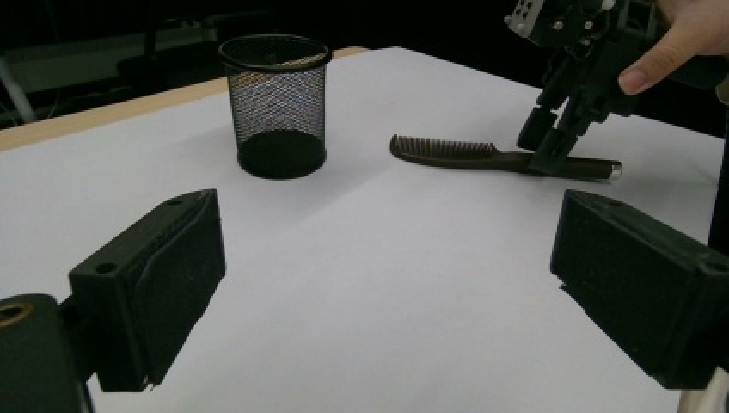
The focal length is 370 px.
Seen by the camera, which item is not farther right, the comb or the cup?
the cup
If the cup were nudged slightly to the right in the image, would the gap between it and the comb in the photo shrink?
yes
